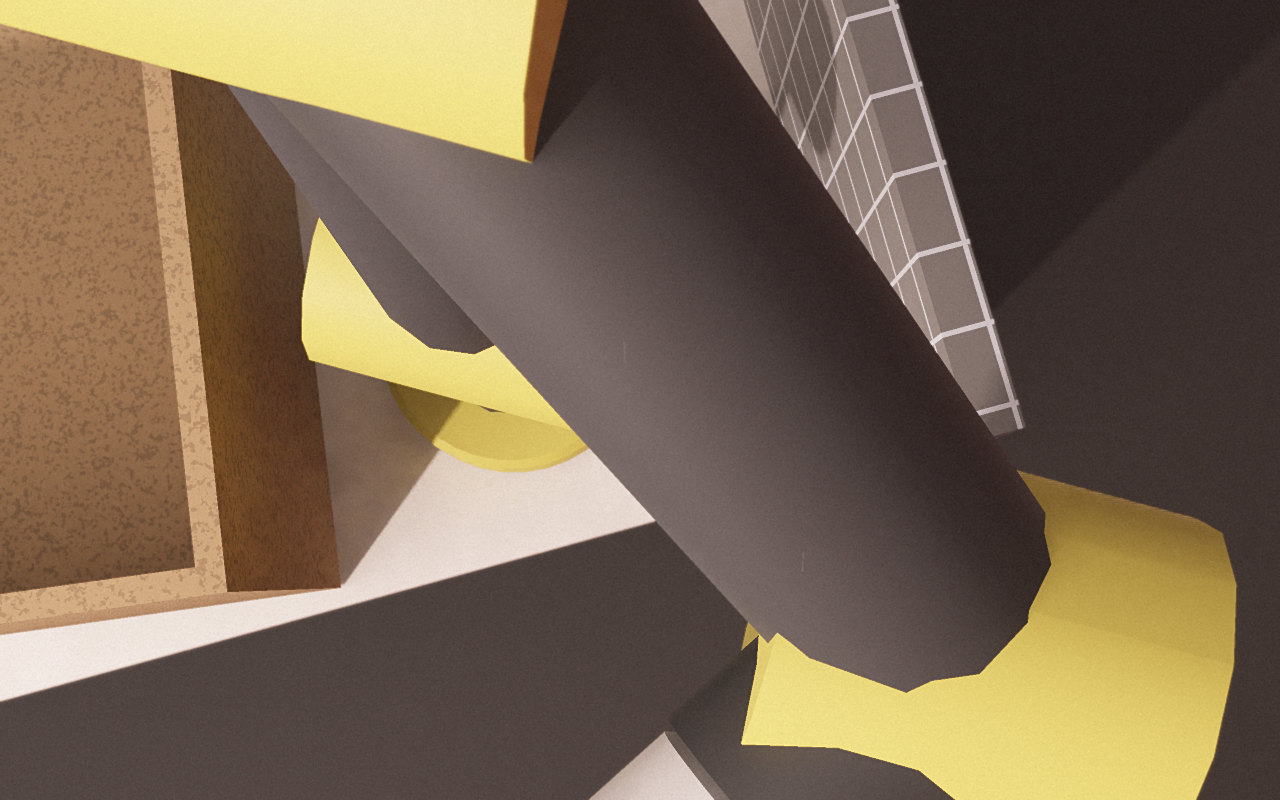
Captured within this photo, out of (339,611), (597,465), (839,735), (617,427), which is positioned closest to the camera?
(617,427)

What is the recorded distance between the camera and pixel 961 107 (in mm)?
1666

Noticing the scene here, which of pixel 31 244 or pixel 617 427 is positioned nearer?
pixel 617 427

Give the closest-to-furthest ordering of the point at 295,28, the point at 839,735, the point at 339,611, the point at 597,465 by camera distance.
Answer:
the point at 295,28, the point at 839,735, the point at 597,465, the point at 339,611

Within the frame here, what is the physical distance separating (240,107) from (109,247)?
0.144 meters

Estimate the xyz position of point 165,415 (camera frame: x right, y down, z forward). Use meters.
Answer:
(-0.235, 0.008, 0.785)

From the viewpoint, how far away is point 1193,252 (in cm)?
165.0

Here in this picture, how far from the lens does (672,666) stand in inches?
63.01

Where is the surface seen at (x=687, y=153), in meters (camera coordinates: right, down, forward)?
(0.008, -0.044, 0.283)

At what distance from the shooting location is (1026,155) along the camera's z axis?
1661 mm

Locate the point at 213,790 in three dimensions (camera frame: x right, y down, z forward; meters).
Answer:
(-0.427, 0.391, 1.585)

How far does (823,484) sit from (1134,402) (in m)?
1.391

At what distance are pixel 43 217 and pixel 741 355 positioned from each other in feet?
1.947

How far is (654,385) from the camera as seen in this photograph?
0.304m

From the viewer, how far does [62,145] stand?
80.0 cm

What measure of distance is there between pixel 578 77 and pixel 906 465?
115mm

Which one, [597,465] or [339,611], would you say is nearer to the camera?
[597,465]

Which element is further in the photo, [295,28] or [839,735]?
[839,735]

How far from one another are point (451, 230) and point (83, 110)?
58.6 cm

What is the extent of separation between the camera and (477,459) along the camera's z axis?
2.475ft

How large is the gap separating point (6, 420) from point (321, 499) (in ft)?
0.550

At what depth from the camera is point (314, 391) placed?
0.779m

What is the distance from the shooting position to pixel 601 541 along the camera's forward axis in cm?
161.4
